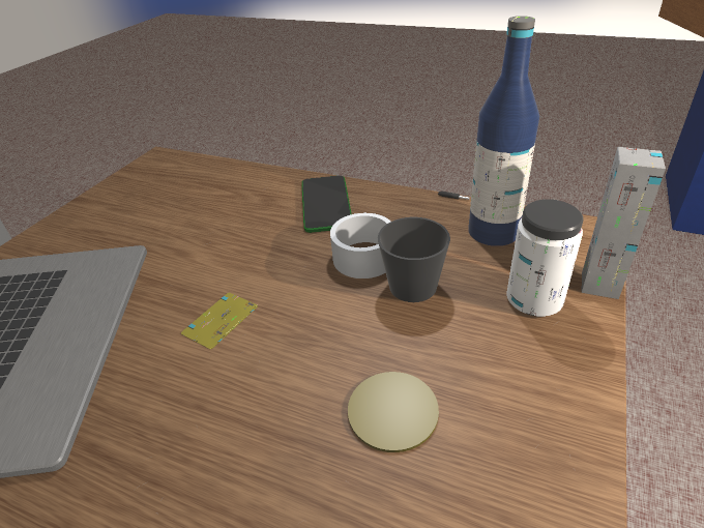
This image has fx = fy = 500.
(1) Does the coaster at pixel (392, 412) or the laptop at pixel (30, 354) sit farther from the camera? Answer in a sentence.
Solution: As for the coaster at pixel (392, 412) and the laptop at pixel (30, 354), the farther away is the laptop.
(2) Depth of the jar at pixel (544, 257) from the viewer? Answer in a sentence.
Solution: Along the camera's viewing axis, the jar at pixel (544, 257) is 0.55 metres out.
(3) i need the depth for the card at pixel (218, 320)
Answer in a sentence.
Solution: From the look of it, the card at pixel (218, 320) is 0.65 metres from the camera.
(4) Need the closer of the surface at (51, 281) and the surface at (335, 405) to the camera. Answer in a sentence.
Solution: Comparing the surface at (51, 281) and the surface at (335, 405), the smaller distance from the camera belongs to the surface at (335, 405).
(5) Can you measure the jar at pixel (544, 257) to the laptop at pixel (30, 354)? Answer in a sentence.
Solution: The jar at pixel (544, 257) and the laptop at pixel (30, 354) are 0.61 metres apart.
